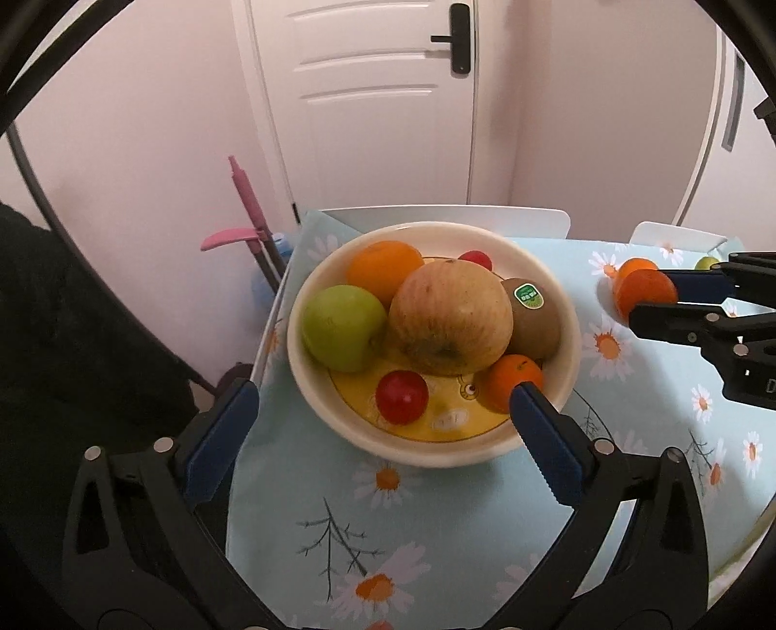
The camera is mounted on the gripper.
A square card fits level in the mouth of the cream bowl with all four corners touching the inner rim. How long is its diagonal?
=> 18.8 centimeters
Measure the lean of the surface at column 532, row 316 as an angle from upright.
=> 73 degrees
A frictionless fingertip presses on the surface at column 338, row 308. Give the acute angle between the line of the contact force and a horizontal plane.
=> 82 degrees
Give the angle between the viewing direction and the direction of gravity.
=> 37 degrees
